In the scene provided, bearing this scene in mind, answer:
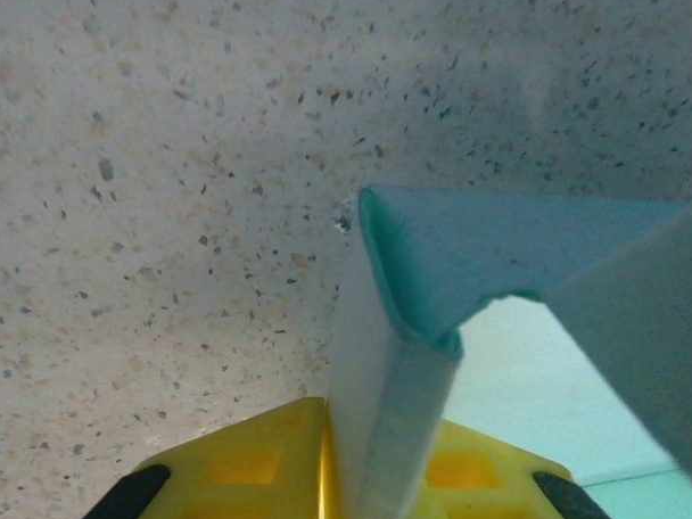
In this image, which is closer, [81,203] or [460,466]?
[460,466]

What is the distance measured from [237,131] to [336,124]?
2.6 cm

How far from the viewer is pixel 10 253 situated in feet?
0.361

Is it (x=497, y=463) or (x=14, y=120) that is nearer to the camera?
(x=497, y=463)

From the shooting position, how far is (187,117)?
0.113m

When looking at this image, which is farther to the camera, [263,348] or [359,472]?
[263,348]

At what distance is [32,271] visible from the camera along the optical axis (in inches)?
4.40

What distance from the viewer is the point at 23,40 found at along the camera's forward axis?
103mm

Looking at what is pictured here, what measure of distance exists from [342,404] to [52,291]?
0.283 feet

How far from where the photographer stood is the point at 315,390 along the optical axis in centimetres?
13.3

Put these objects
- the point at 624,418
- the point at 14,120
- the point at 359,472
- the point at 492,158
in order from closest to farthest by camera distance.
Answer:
the point at 359,472 → the point at 14,120 → the point at 492,158 → the point at 624,418

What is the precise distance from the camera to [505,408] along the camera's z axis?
0.471ft

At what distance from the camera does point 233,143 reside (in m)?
0.116

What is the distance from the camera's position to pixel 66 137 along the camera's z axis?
0.354ft

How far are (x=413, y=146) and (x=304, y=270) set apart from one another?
47 millimetres

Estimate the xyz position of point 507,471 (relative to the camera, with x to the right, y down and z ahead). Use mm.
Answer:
(23, 30, 62)

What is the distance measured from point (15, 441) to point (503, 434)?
144 millimetres

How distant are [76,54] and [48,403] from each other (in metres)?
0.091

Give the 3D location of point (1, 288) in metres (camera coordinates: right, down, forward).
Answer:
(-0.088, 0.007, 0.111)

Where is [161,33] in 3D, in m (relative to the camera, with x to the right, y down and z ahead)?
(-0.046, -0.056, 0.108)

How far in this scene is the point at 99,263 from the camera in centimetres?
11.5

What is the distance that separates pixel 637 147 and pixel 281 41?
0.114 m

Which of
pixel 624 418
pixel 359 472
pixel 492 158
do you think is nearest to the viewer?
pixel 359 472
